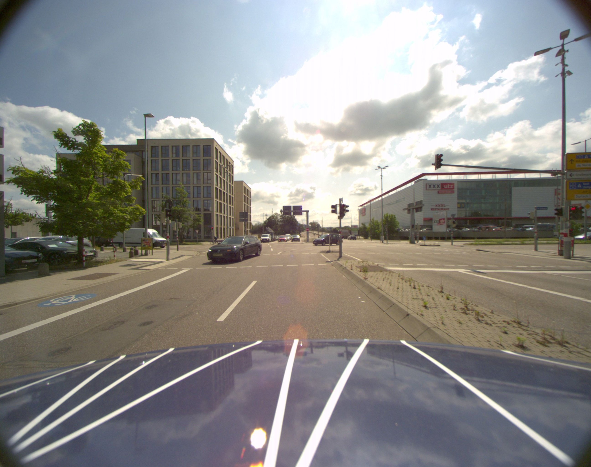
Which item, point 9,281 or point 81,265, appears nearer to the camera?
point 9,281

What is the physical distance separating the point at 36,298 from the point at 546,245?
3877 centimetres

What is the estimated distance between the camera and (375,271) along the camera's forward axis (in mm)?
7640

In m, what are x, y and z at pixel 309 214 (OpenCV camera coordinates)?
(2.32, -3.83, 38.13)

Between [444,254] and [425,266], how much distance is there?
287 inches

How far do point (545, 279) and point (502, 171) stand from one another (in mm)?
8202

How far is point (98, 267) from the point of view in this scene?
1030 centimetres

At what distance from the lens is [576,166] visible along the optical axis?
12.2 metres

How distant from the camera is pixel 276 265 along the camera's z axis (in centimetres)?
1067

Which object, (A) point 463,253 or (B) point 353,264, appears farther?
(A) point 463,253

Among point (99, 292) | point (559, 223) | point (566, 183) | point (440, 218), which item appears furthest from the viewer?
point (440, 218)

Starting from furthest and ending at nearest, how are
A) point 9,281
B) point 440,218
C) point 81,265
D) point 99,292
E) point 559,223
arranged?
point 440,218 → point 559,223 → point 81,265 → point 9,281 → point 99,292

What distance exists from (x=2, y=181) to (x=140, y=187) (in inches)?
196

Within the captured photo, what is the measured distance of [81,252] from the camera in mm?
10586

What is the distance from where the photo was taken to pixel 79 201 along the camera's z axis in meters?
10.6

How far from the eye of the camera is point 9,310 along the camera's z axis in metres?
4.88

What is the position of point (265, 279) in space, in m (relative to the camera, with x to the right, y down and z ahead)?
(-1.13, 1.59, 7.51)

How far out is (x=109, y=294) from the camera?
20.1 ft

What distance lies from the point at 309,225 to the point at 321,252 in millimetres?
22423

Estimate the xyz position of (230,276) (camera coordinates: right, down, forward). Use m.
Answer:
(-2.63, 1.63, 8.26)

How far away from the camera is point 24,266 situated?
943 centimetres

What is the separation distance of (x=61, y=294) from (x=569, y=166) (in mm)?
24731

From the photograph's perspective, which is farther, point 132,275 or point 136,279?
point 132,275
